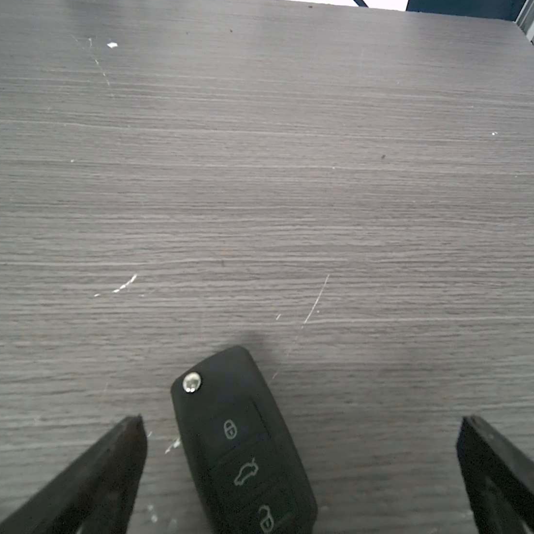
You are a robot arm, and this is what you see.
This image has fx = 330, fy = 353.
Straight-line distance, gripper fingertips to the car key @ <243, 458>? Looks like 1.4 inches.
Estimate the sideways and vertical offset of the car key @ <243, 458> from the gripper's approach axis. Go 1.0 inches to the left and 0.9 inches down.
